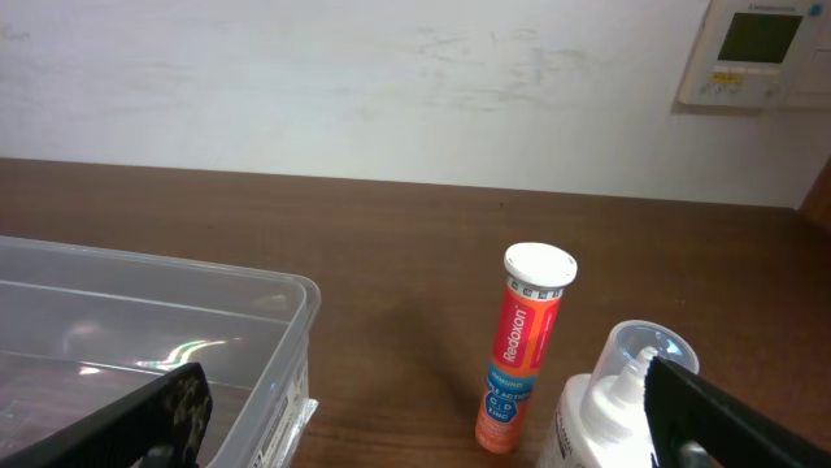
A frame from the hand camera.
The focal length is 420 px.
Prompt: How far to the side of the end effector does the orange tube lie?
A: right by 6 cm
B: left by 6 cm
Response: A

Prompt: Say how far the tool tip is from the white spray bottle.
A: 11 cm
B: 23 cm
C: 5 cm
Response: A

Prompt: Question for the scene: gripper goes 20 cm ahead in its facing direction — is the orange tube still beyond it?
A: No
B: Yes
Response: A

